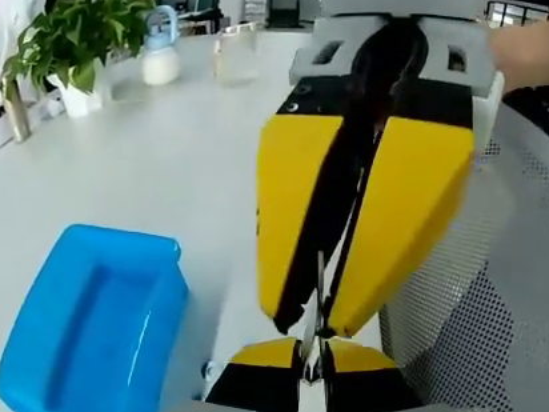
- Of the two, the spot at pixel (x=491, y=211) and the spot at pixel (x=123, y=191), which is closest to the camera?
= spot at pixel (x=491, y=211)
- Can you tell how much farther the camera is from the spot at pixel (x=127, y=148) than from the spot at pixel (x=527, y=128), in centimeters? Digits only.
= 26.1
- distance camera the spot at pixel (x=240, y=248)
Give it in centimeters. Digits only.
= 25.9
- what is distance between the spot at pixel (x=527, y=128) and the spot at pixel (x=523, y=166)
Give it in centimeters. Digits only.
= 3.2
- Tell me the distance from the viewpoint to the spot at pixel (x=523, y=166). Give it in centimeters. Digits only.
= 14.9
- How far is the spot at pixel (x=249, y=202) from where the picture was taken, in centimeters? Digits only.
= 30.8
